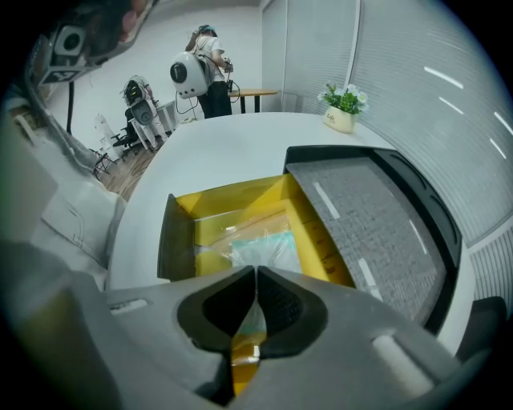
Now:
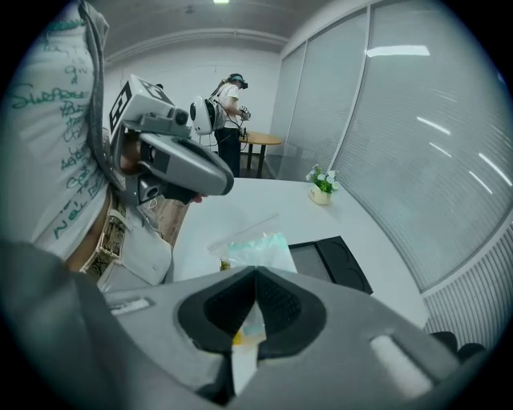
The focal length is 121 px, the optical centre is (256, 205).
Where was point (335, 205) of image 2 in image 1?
[360, 135]
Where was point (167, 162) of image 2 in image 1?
moved
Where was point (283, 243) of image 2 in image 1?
moved
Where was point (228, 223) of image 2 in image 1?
[208, 156]
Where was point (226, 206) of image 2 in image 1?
[207, 139]
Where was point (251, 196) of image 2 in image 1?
[244, 126]
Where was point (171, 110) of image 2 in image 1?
moved
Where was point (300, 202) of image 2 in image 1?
[317, 129]
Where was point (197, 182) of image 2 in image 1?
moved
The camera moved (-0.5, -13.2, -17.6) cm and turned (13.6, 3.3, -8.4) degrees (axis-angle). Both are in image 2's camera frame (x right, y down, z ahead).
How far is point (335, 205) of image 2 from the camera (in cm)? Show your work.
Match in image 1: (360, 135)
Lens distortion: too large to triangulate
Depth by eye ≈ 64.0 cm
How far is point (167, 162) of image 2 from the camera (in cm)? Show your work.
Match in image 1: it moved, so can't triangulate
Depth by eye ≈ 9.2 cm
